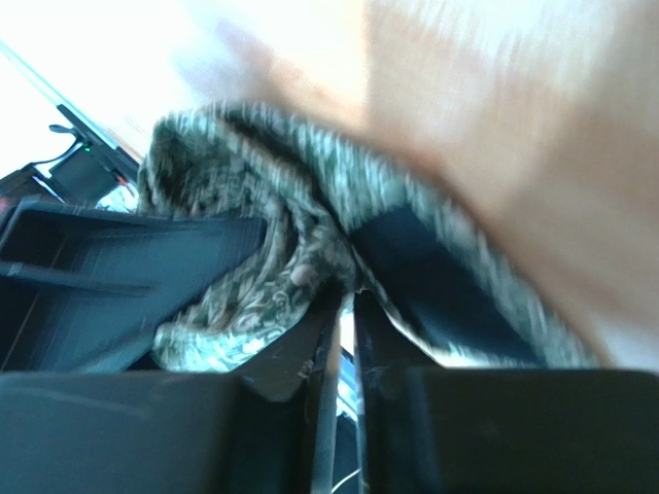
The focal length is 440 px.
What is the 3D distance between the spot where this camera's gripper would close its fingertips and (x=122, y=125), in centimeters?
27.8

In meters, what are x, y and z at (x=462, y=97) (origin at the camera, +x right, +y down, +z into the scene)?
(0.019, -0.021, 0.061)

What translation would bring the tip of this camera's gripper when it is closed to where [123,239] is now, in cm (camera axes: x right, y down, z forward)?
(-7.4, -1.9, 0.1)

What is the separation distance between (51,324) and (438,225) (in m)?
0.12

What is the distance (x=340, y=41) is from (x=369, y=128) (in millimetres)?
18

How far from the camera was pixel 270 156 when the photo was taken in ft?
0.36

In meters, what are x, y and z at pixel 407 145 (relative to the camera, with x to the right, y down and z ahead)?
(0.014, -0.019, 0.081)

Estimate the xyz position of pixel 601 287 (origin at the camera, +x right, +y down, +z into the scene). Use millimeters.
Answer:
(43, 6, 68)

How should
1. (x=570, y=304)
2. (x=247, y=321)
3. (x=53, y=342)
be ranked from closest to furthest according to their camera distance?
(x=570, y=304) < (x=247, y=321) < (x=53, y=342)

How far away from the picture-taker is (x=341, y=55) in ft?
0.25

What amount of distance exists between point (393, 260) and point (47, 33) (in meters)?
0.30

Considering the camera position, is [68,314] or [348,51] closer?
[348,51]

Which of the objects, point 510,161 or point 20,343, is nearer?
point 510,161

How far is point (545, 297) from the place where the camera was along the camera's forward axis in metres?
0.08

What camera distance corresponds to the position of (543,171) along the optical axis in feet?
0.20

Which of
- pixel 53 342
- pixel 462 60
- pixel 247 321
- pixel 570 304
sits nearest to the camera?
pixel 462 60

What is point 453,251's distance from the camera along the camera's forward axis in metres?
0.09

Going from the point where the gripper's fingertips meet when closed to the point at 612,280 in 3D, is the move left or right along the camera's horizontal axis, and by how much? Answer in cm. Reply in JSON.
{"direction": "right", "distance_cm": 3.8}

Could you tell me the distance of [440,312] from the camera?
10.4 centimetres

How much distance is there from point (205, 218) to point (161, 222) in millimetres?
16

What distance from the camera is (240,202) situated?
13.5 centimetres

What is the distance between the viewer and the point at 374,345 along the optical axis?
0.09 meters

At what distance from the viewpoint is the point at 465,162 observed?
0.233 ft

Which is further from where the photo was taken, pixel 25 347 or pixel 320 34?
pixel 25 347

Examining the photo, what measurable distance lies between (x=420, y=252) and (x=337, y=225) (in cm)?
2.5

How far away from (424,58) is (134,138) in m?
0.34

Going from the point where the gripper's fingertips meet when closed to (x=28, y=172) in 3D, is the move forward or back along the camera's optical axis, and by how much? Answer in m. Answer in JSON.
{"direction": "forward", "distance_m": 0.359}
